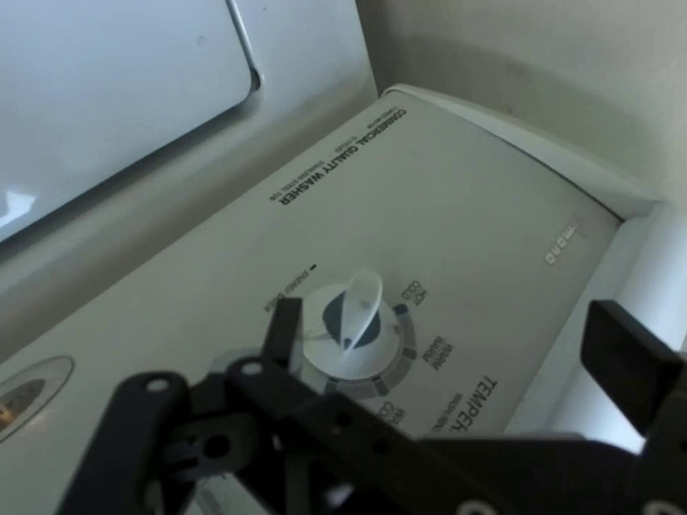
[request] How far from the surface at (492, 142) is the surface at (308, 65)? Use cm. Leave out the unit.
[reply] 10.7
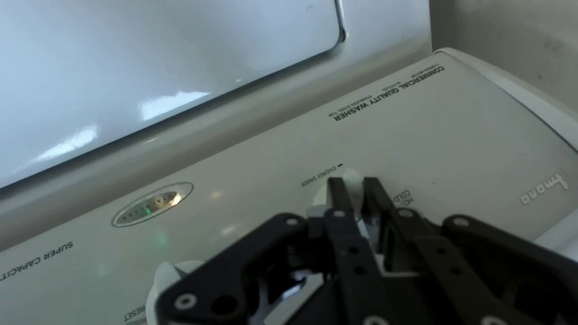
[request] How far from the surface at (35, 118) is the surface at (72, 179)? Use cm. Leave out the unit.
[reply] 4.3
